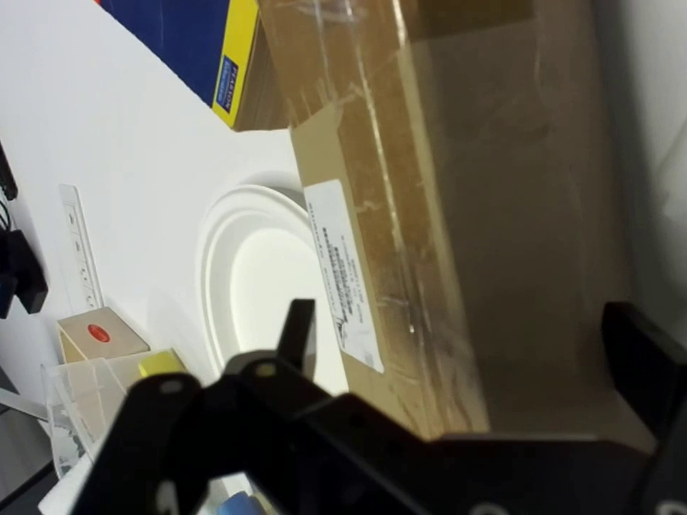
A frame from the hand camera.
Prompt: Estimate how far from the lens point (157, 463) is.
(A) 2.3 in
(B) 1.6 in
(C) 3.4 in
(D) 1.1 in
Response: (C) 3.4 in

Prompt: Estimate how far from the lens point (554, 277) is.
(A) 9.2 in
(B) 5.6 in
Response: (B) 5.6 in

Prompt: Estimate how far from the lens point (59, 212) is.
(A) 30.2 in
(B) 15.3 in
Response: (A) 30.2 in

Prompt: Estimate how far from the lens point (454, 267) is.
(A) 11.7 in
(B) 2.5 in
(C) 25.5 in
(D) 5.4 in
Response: (D) 5.4 in

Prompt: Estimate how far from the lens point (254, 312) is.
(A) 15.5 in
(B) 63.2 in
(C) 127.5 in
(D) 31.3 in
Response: (A) 15.5 in

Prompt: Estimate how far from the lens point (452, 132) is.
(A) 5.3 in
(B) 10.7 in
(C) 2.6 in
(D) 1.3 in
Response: (A) 5.3 in

